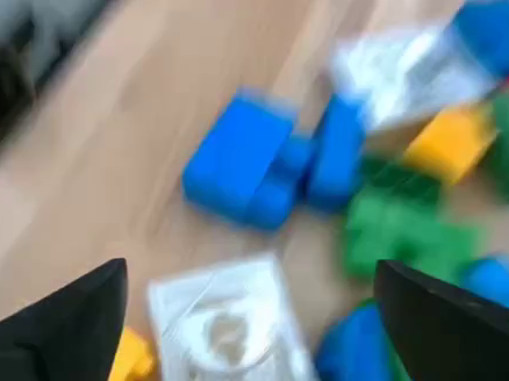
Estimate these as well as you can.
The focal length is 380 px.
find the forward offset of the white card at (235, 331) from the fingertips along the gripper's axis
Looks like 5.2 centimetres.
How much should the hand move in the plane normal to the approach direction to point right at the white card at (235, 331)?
Go 0.3 centimetres to the left and 6.2 centimetres down.
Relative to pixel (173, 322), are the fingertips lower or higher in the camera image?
The fingertips are higher in the camera image.
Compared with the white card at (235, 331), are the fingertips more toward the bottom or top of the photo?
The fingertips are nearer the top of the photo than the white card at (235, 331).
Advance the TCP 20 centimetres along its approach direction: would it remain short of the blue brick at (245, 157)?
no
